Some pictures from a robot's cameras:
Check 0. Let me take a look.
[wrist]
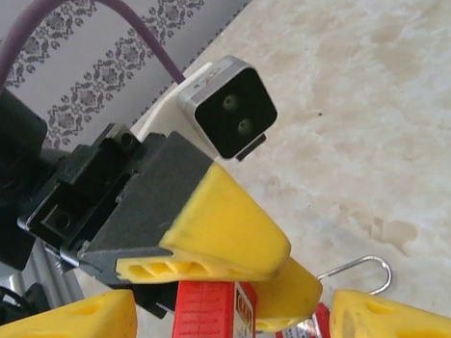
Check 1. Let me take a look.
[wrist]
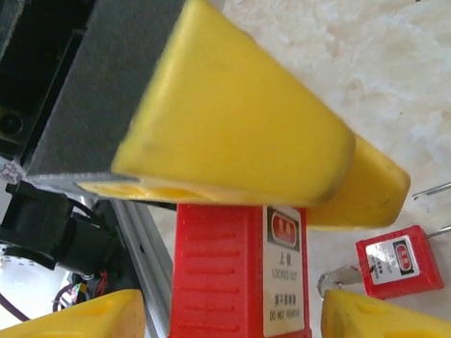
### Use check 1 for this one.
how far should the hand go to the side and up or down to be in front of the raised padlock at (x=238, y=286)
Right 0.0 inches, up 0.8 inches

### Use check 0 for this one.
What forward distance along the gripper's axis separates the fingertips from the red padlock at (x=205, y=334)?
0.6 inches

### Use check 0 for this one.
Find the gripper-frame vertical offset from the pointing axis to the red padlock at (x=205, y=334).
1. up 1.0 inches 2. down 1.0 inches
2.

